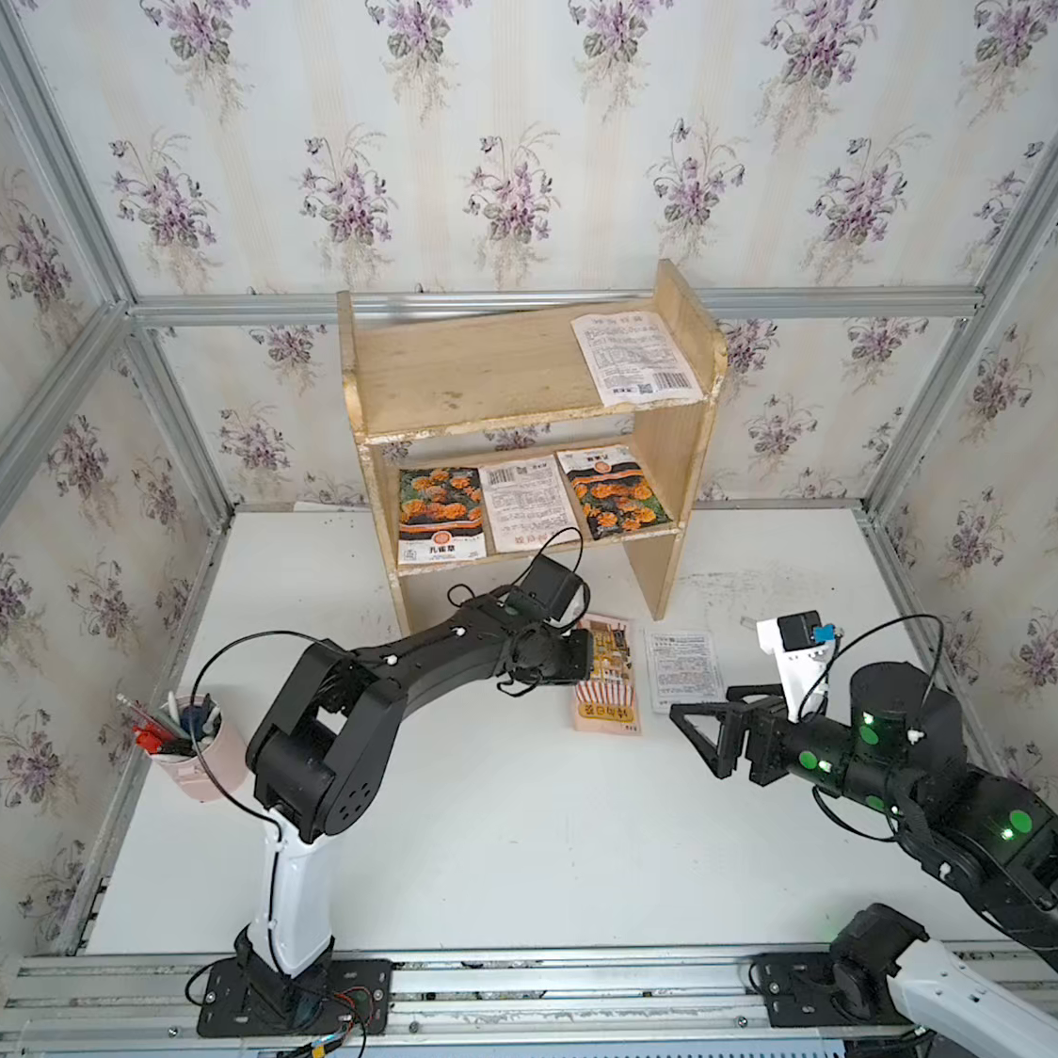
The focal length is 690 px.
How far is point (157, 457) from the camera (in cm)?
107.7
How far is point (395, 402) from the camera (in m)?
0.735
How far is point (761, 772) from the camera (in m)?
0.579
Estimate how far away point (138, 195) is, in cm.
86.0
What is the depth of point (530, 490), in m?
0.957
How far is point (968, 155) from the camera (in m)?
0.849
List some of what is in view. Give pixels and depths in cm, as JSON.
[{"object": "white barcode seed bag", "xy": [627, 354], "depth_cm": 78.2}]
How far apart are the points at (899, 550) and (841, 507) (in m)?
0.123
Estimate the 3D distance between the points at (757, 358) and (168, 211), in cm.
84.8
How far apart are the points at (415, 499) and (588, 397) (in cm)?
31.0
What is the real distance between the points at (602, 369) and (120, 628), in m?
0.757
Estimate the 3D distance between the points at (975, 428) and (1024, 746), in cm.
46.3
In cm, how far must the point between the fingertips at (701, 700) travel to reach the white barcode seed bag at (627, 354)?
39.3
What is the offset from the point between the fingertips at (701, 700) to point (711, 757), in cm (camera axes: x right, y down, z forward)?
-1.3, 3.3, -8.3
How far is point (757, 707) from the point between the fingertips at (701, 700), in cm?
10.1
